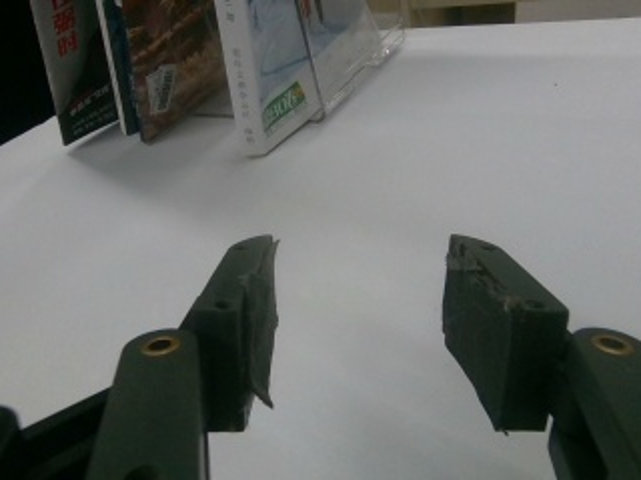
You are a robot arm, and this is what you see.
Q1. Need the closer of pixel x=181, y=223 and pixel x=307, y=65 to the camera.
[1] pixel x=307, y=65
[2] pixel x=181, y=223
A1. [2]

Q2. Need the closer of pixel x=381, y=343 and pixel x=49, y=221 to the camera.
[1] pixel x=49, y=221
[2] pixel x=381, y=343
A2. [2]

Q3. Need the closer of pixel x=69, y=401 and pixel x=19, y=257 to the camera.
[1] pixel x=69, y=401
[2] pixel x=19, y=257
A3. [1]

Q4. What's the depth to pixel x=103, y=267?
[1] 146 millimetres
[2] 241 millimetres
A4. [2]

